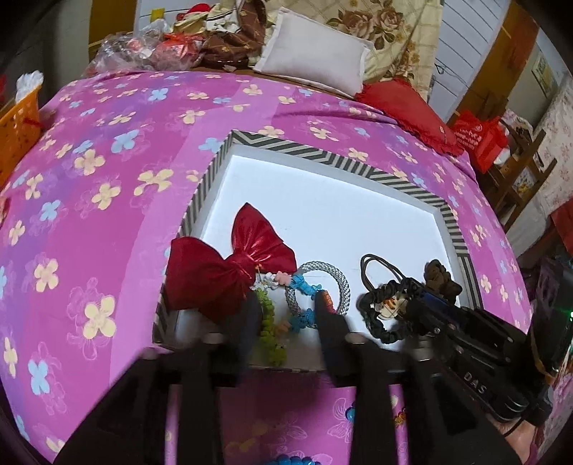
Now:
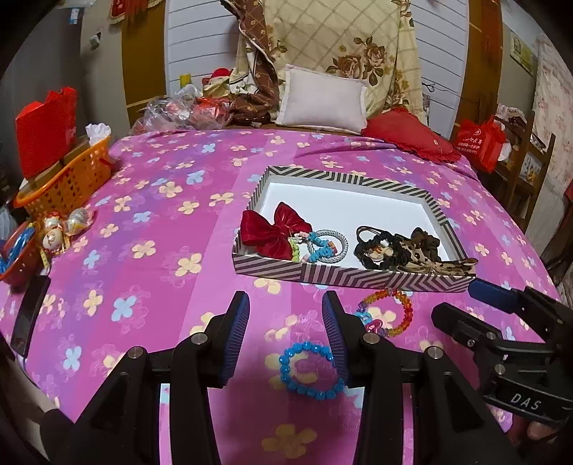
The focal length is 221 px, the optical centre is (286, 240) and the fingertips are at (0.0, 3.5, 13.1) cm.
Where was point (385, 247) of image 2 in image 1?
[399, 299]
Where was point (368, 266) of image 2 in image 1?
[376, 335]
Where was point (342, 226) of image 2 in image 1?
[340, 252]
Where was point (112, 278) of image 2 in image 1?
[21, 323]
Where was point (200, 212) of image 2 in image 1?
[119, 207]
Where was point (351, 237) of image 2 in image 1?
[352, 274]
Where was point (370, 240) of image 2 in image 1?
[381, 287]
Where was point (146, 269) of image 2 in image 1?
[50, 316]
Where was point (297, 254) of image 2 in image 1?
[269, 317]
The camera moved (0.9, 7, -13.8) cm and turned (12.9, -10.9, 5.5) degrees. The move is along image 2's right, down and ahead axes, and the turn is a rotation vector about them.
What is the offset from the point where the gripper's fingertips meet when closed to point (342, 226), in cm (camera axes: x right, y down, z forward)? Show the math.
Match in image 1: (340, 252)
Lens distortion: small
Corrected for the turn = (340, 252) rotated by (-12.9, 10.9, -5.5) degrees = (394, 298)
Parallax in y = 298 - 226 = 72 px
Pixels from centre = 298 - 240 = 58 px
Depth = (focal length * move down - pixels from centre * move ahead) / parallax = (221 * 7 - 58 * (-13.8)) / 72 = (1547 - (-800.4)) / 72 = 2347.4 / 72 = 32.6 cm
Right of the camera ~ 8.4 cm
Down from the camera ~ -2.0 cm
Offset = (right, down, depth) - fingertips = (8.4, -2.0, 32.6) - (0.0, 3.5, 13.1) = (8.4, -5.5, 19.5) cm
If I closed now, would that point be between the fingertips? no
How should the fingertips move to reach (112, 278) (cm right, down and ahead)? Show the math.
Match in image 1: (21, 323)
Lens distortion: too large to triangulate
Depth by eye ~ 23.1 cm
Right of the camera ~ -24.1 cm
Down from the camera ~ 5.3 cm
Offset = (right, down, depth) - fingertips = (-24.1, 5.3, 23.1) - (0.0, 3.5, 13.1) = (-24.1, 1.8, 10.0) cm
If I closed now, would that point be between the fingertips? no
